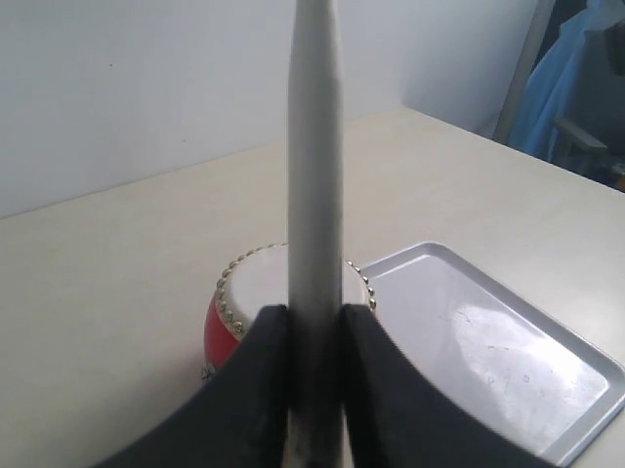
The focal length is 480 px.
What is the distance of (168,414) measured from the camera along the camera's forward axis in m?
0.383

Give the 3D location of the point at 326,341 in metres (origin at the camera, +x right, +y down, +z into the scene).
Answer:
(0.003, 0.028, 0.105)

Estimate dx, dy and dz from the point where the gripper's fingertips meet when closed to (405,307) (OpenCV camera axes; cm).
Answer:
(10.0, 7.0, 39.4)

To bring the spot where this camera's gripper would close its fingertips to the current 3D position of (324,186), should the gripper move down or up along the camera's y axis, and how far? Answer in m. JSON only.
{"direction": "up", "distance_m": 0.038}

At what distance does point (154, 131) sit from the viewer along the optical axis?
2.186 feet

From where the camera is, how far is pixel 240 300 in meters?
0.345

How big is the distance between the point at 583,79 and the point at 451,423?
167.9 cm

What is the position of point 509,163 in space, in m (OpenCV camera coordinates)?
(0.353, -0.088, 0.861)

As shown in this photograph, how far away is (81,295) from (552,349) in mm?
472

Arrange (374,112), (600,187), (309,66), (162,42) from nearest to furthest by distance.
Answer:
(309,66)
(162,42)
(600,187)
(374,112)

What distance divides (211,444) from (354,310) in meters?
0.053

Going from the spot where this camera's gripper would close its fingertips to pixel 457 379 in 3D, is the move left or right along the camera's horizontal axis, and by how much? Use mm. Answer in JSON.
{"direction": "right", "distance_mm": 131}

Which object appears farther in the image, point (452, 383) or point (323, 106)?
point (452, 383)

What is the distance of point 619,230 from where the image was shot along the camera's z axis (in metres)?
0.692

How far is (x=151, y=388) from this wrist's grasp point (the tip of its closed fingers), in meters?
0.333

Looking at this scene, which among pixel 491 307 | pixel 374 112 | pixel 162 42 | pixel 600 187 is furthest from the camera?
pixel 374 112

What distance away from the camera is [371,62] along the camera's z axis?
0.910 meters

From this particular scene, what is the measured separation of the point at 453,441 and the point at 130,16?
0.614m

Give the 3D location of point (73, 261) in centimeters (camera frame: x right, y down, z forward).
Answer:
(-25.8, 5.4, 52.7)

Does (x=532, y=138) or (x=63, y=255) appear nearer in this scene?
(x=63, y=255)

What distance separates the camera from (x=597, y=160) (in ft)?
4.582

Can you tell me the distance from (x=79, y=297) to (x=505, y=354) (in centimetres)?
42.2

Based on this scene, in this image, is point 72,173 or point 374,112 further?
point 374,112

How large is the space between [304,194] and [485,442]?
59 millimetres

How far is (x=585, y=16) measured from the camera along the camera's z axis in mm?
1405

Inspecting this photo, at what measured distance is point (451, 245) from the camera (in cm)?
62.3

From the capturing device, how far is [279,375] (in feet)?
0.303
